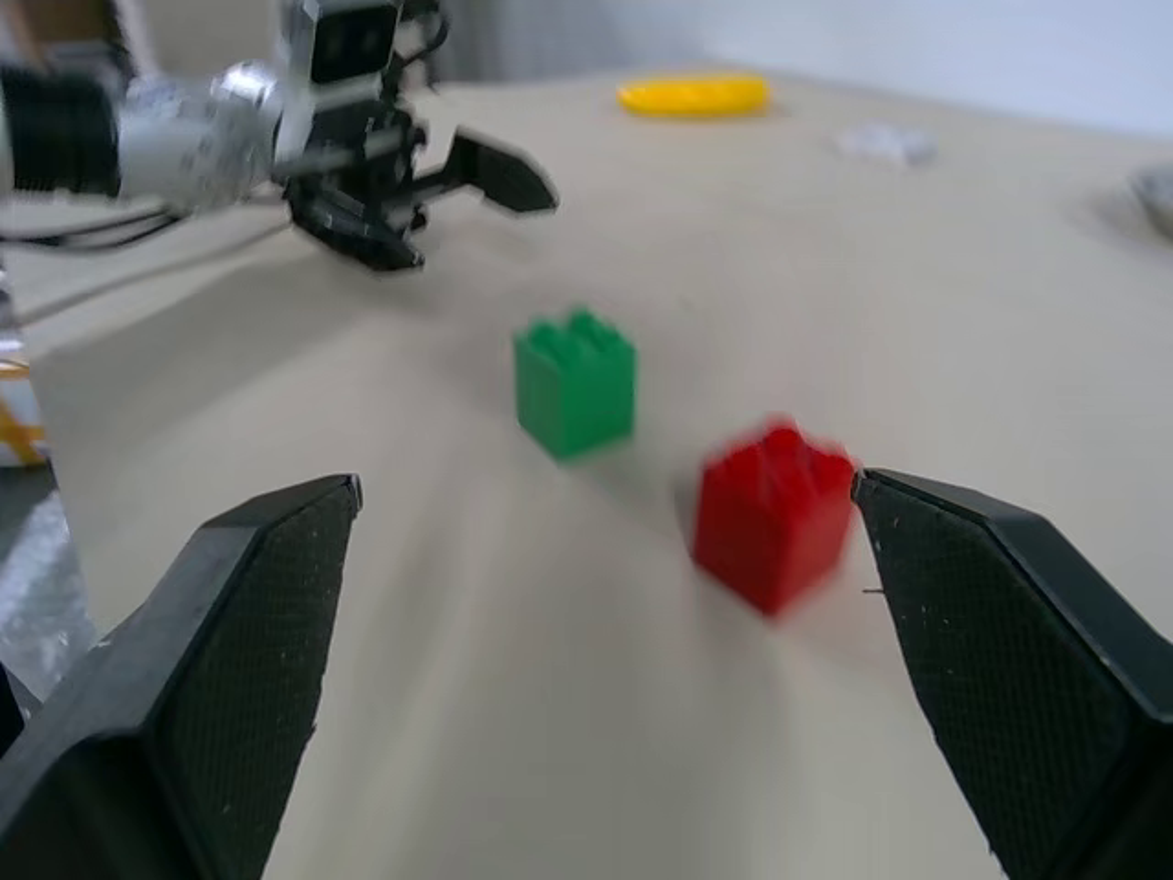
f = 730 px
If the robot visits the green cube located at (x=576, y=362) first and then the red cube located at (x=776, y=495), which way does it travel between them, right or left? -> right
After a quarter turn clockwise of the image, which of the red cube located at (x=776, y=495) or the green cube located at (x=576, y=362) lies closer to the right edge? -> the green cube
Looking from the bottom of the picture upward, is the green cube located at (x=576, y=362) seen later than the red cube located at (x=776, y=495)? -> yes
If the camera photo were rotated 360 degrees, which side of the red cube located at (x=776, y=495) would the green cube located at (x=576, y=362) appear on: right or left? -> left
